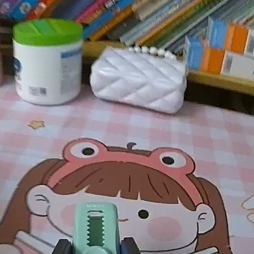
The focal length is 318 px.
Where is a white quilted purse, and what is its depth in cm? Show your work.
Pixel: (137, 80)
Opposite edges: (92, 65), (186, 86)
Span in pixels = √((186 − 92)² + (86 − 65)²) = 96 px
Actual span ≈ 12.1 cm
Distance = focal length × actual span ÷ span in pixels = 318 × 12.1 ÷ 96 = 40.1 cm
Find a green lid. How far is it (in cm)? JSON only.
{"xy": [47, 33], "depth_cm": 35.6}
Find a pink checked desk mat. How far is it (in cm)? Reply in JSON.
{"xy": [204, 139], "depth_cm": 37.1}
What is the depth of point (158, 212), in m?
0.274
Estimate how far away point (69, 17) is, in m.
0.494
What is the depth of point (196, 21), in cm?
45.1
